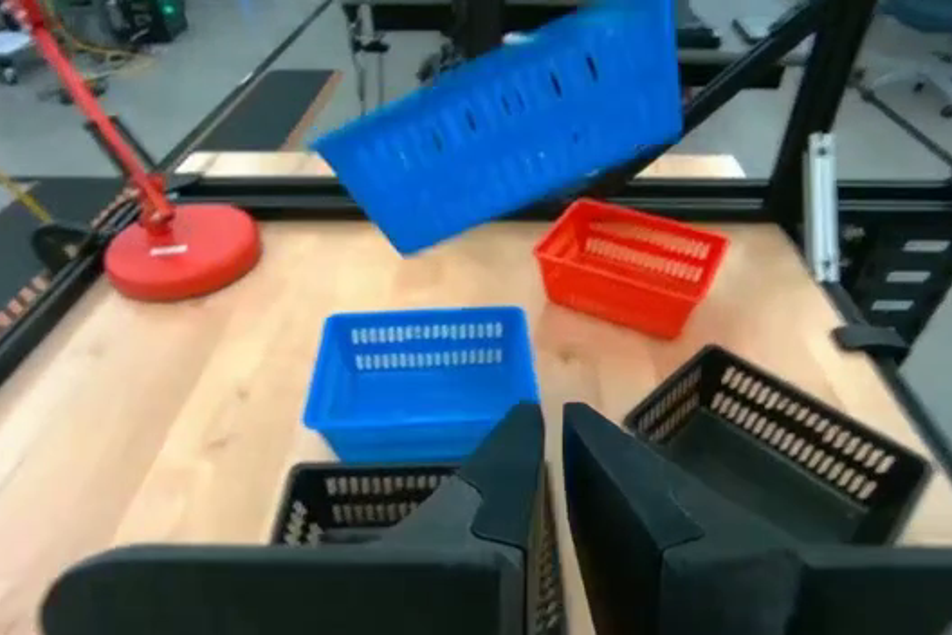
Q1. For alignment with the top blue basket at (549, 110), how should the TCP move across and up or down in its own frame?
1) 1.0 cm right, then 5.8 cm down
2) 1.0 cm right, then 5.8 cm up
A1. 2

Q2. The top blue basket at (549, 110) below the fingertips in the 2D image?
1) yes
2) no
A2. 2

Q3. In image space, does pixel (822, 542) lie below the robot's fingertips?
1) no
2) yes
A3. 2

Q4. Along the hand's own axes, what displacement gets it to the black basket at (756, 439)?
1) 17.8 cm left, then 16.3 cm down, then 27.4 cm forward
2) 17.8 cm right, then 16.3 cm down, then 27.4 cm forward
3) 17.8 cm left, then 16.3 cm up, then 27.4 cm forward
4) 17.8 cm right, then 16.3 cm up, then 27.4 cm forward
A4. 2

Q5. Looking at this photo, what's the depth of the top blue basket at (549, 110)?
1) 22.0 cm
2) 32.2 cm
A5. 1

